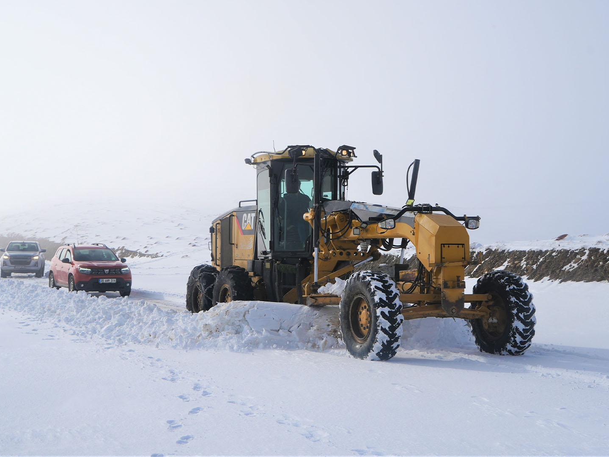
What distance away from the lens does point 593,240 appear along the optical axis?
46.0ft

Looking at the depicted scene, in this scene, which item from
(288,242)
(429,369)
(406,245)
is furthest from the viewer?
(288,242)

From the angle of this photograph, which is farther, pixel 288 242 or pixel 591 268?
pixel 591 268

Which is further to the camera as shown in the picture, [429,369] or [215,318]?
[215,318]

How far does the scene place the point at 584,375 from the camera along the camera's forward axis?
562 cm

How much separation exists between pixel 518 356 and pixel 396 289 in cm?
201

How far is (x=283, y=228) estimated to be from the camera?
9.16 metres

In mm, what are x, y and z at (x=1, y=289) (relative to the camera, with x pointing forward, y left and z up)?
(14255, 8370, -1678)

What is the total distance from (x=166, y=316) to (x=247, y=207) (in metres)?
2.83

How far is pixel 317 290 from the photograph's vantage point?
8.07m

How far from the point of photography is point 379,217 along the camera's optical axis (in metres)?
7.24

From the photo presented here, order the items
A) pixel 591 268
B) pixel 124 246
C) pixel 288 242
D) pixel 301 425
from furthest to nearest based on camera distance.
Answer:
pixel 124 246 → pixel 591 268 → pixel 288 242 → pixel 301 425

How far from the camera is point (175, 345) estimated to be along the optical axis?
23.2 ft

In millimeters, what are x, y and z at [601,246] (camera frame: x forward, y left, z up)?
(13206, -7393, -457)

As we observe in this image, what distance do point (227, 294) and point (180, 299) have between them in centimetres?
667

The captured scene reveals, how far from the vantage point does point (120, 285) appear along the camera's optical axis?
1589cm

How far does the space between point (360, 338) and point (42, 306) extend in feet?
24.2

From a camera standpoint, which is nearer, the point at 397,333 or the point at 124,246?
the point at 397,333

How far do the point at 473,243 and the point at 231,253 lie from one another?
433 inches

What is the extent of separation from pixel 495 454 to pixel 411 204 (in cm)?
390

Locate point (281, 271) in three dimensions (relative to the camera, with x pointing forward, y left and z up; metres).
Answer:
(9.16, 0.41, -0.75)

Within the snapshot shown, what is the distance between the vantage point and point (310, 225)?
8935 mm

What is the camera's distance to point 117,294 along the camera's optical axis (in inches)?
692
